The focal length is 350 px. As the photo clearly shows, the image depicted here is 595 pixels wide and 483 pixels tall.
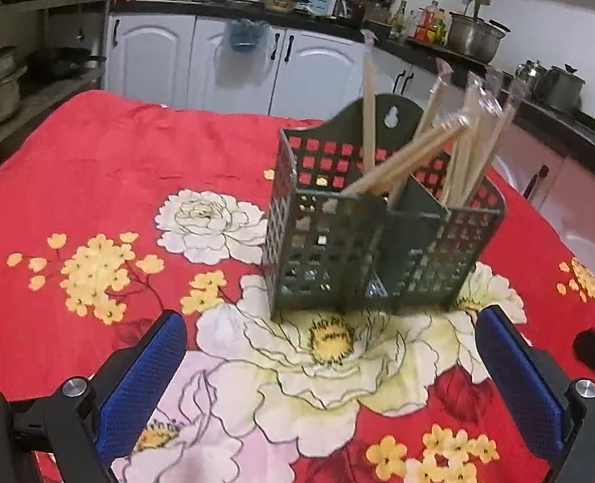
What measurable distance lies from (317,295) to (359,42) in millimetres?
1522

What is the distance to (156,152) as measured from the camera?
0.419m

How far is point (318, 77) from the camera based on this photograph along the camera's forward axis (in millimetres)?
1513

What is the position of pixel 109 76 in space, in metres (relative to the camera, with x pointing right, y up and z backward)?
(-0.907, 0.757, -1.370)

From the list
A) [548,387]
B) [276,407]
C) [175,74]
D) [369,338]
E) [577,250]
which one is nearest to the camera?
[548,387]

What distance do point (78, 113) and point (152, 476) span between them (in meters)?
0.508

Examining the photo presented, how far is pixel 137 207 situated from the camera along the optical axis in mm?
325

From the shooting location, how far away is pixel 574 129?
1.492 ft

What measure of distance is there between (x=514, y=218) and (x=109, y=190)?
54.4 cm

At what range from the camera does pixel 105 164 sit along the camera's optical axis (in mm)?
370

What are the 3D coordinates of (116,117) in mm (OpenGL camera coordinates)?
(-287, 187, -478)

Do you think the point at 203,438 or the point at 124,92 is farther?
the point at 124,92

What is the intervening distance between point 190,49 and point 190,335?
1.515m

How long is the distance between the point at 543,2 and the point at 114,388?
1.752 meters

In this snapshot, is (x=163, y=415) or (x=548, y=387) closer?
(x=548, y=387)

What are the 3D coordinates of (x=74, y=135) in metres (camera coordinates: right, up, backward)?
(-0.313, 0.140, -0.404)

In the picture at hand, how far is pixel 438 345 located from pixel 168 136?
0.423 metres

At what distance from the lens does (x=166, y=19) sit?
4.141ft

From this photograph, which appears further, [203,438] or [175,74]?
[175,74]

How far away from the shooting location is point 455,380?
0.237 meters

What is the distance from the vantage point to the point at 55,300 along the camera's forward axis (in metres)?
0.220

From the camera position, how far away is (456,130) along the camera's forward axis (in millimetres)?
181

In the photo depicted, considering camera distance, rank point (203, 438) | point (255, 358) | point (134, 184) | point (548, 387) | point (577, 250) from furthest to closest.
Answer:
point (577, 250), point (134, 184), point (255, 358), point (203, 438), point (548, 387)
